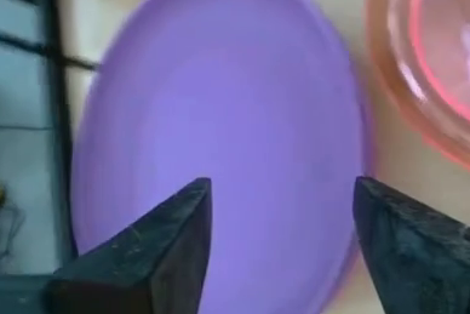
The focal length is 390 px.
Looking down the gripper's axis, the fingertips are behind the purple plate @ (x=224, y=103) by 120 millimeters.
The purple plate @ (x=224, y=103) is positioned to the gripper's left.
